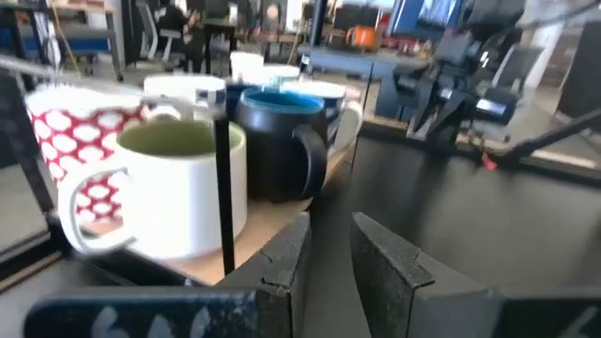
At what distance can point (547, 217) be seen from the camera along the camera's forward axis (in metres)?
0.433

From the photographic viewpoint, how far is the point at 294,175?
0.300m

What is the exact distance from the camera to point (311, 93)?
0.374 meters

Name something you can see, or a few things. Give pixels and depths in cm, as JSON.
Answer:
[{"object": "red-printed mug", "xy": [70, 141], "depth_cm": 23.3}, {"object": "olive-green mug", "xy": [183, 189], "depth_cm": 21.2}]

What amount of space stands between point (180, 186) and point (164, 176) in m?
0.013

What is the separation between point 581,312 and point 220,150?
0.153m

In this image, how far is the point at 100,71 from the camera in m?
4.113

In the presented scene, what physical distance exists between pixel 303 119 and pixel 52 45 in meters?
3.852

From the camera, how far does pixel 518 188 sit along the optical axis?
517 millimetres

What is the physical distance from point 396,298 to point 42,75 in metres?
0.281

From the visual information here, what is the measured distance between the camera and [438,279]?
61 millimetres

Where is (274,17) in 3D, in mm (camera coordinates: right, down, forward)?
(-352, -1910, 3736)

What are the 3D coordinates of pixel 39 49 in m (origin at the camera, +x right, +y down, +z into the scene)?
(-2.605, -1.215, 2.978)

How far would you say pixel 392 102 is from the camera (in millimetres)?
1026

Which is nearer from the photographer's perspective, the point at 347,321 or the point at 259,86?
the point at 347,321

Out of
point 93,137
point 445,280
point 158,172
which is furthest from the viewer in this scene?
point 93,137

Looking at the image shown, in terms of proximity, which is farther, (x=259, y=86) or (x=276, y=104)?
(x=259, y=86)

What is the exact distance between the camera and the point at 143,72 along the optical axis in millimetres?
4100
